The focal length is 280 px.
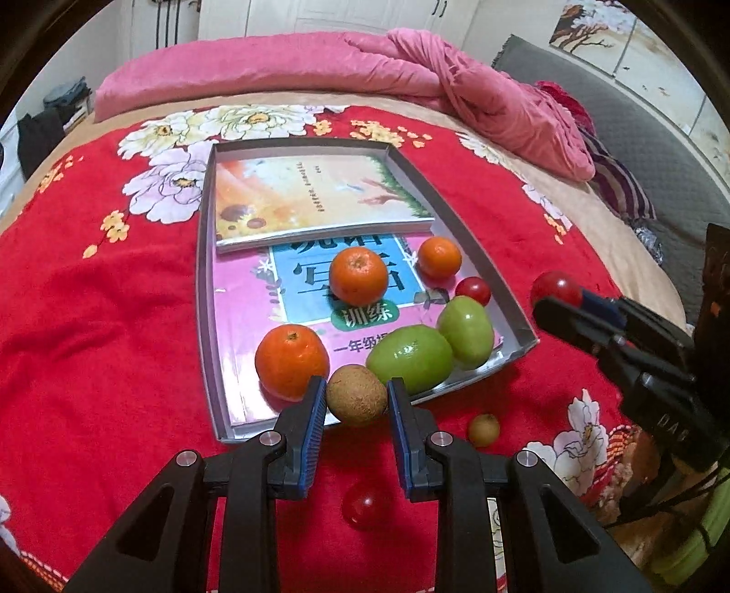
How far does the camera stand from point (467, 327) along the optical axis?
0.17 metres

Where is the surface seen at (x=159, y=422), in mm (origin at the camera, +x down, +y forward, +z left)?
(66, 127, 120)

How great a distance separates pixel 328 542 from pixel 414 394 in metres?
0.10

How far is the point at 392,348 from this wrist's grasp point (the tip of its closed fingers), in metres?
0.03

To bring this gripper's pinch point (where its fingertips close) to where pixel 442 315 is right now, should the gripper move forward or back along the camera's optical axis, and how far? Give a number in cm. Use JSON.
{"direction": "forward", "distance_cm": 5.6}

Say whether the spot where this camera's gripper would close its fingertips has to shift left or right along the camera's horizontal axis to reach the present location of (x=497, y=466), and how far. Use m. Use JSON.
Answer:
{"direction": "right", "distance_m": 0.042}

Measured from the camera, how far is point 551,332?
0.12 metres

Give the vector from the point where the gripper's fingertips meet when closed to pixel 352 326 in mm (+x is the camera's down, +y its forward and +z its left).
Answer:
(-25, 63, 4)

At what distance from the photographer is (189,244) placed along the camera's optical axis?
0.644 feet

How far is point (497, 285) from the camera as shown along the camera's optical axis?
0.22 m

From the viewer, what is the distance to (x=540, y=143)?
0.53 metres

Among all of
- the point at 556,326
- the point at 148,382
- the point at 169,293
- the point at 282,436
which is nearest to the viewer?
the point at 282,436

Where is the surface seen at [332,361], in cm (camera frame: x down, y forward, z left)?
(3.1, 17.6, 1.7)

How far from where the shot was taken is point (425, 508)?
5.54 inches

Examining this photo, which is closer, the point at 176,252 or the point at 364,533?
the point at 364,533

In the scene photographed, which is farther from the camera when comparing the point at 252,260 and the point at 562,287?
the point at 252,260

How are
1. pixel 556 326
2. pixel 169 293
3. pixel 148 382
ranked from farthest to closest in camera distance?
pixel 169 293, pixel 148 382, pixel 556 326

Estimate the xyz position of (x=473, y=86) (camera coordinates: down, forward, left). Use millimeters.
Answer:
(-531, 462, -270)

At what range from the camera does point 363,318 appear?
19.9 cm

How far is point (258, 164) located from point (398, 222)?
0.551 feet

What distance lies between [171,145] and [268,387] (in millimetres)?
345

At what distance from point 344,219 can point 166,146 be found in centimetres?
27.5

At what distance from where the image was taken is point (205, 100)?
0.40 meters

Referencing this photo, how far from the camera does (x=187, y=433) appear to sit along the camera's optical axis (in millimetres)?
130

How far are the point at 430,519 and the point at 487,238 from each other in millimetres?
283

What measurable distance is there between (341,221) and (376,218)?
0.03 m

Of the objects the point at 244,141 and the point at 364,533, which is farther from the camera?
the point at 244,141
